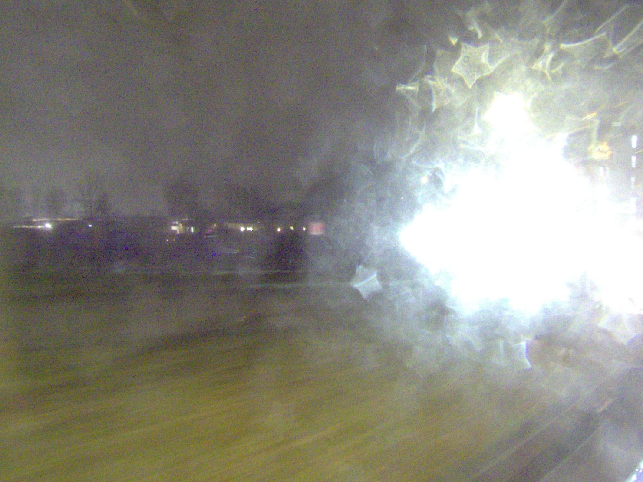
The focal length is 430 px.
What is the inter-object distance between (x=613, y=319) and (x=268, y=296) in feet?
21.0

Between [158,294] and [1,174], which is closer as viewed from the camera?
[1,174]

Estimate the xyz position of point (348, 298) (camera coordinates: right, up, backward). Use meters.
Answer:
(0.60, -1.20, -9.43)

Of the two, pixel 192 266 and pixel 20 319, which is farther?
pixel 192 266

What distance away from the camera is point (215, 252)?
50.3 feet

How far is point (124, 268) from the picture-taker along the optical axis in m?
14.8

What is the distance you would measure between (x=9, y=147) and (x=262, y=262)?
1289cm

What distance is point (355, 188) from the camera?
2500 cm

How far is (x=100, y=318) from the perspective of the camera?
681 centimetres

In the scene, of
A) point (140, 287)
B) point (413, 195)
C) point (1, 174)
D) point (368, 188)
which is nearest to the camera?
point (1, 174)

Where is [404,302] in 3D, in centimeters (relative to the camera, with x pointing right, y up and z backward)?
(175, -125, -908)

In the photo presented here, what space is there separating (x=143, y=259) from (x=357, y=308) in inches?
379

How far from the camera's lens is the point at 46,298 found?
27.6 feet

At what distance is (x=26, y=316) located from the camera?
267 inches

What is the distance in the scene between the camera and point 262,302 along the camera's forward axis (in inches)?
337

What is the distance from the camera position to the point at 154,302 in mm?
8327

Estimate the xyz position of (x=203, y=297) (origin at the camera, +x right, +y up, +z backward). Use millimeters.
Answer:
(-2437, -1127, -8924)

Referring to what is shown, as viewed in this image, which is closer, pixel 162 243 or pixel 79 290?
pixel 79 290

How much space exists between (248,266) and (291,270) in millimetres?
1626

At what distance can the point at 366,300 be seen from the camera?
9.40 meters

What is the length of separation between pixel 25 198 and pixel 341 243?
14558mm

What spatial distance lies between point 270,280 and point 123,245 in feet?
20.3

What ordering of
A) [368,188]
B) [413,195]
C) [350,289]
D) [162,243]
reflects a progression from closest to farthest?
[350,289] → [162,243] → [368,188] → [413,195]
